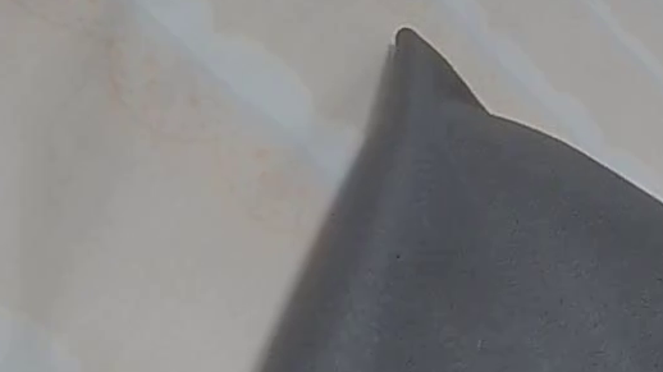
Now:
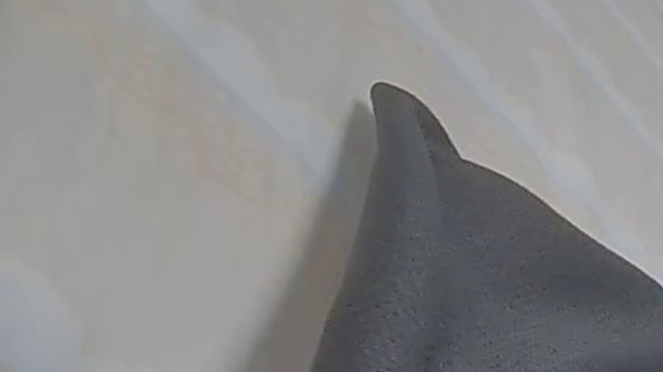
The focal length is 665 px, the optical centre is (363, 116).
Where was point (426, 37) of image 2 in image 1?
out of view
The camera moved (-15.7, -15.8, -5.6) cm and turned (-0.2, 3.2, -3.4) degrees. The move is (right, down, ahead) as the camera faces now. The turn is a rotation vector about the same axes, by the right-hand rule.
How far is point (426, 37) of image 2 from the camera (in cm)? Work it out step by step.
In image 1: out of view, so can't triangulate
Depth by eye ~ 21.4 cm
